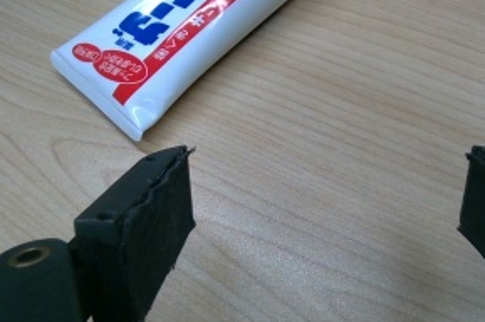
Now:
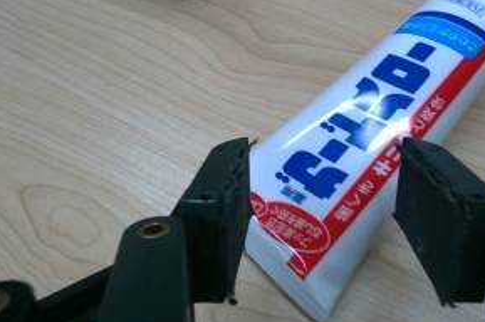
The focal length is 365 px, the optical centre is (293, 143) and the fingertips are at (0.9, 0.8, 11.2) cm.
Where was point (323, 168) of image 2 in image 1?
[151, 23]
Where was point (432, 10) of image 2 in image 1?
out of view
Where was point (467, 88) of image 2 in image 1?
out of view
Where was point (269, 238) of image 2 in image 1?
[100, 78]
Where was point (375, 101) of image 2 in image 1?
out of view
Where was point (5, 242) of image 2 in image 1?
out of view
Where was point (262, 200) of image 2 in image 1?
[99, 50]
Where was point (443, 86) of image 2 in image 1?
out of view
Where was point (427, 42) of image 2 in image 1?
out of view
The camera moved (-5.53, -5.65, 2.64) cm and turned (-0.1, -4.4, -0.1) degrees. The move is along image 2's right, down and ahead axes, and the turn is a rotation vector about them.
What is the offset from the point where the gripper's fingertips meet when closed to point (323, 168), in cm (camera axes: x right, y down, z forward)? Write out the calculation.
In image 1: (151, 23)
Lens distortion: small
With the camera's turn undone = (151, 23) rotated by (0.1, 4.4, 0.1) degrees = (183, 25)
Parallax in y = 25 − 168 = -143 px
Pixels from centre = 25 − 143 = -118 px
Depth = (focal length × move down − pixels from centre × move ahead) ÷ parallax = (365 × (-5.65) − (-118) × 2.64) ÷ (-143) = (-2062.25 − (-311.52)) ÷ (-143) = -1750.73 ÷ (-143) = 12.2 cm
Right of the camera = (x − centre x) × depth ÷ focal length = (323 − 293) × 12.2 ÷ 365 = 1.0 cm
Down from the camera = (y − centre y) × depth ÷ focal length = (168 − 143) × 12.2 ÷ 365 = 0.8 cm
Offset = (right, down, depth) − fingertips = (1.0, 0.8, 12.2) − (0.9, 0.8, 11.2) = (0.1, 0.0, 1.0) cm
If I closed now, would that point be between the fingertips? maybe
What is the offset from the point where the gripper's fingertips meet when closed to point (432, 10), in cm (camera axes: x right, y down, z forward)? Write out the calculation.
In image 1: out of view, so can't triangulate
Depth by eye ≈ 13.9 cm
Right of the camera = (x − centre x) × depth ÷ focal length = (432 − 293) × 13.9 ÷ 365 = 5.3 cm
Down from the camera = (y − centre y) × depth ÷ focal length = (10 − 143) × 13.9 ÷ 365 = -5.1 cm
Offset = (right, down, depth) − fingertips = (5.3, -5.1, 13.9) − (0.9, 0.8, 11.2) = (4.4, -5.9, 2.7) cm
If I closed now, would that point be between the fingertips? no
